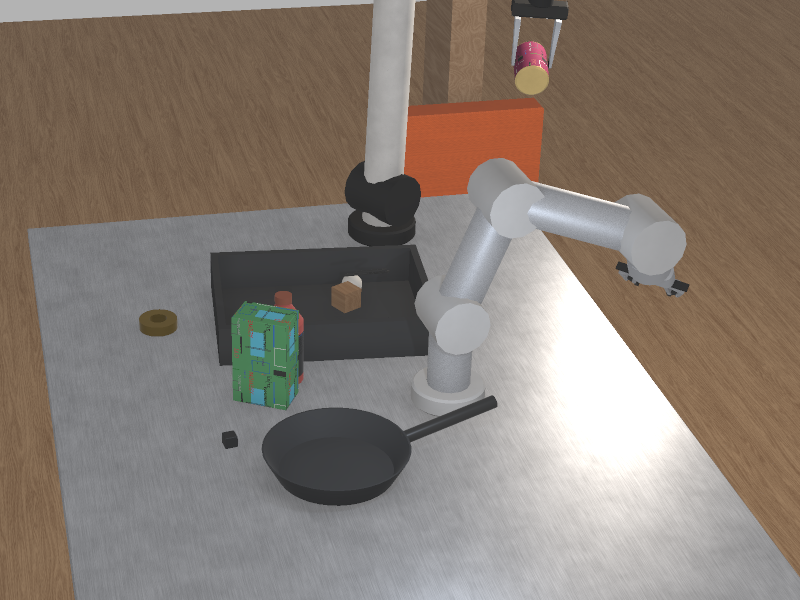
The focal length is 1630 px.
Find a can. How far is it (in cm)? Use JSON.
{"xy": [531, 68], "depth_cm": 351.5}
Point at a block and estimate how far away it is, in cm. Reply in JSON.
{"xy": [229, 439], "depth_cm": 267.5}
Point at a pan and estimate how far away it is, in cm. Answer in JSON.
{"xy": [348, 451], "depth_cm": 268.0}
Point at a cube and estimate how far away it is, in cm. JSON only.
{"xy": [346, 297], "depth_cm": 307.9}
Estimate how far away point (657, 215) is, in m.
2.62
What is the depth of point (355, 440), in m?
2.71
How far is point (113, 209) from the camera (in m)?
5.46
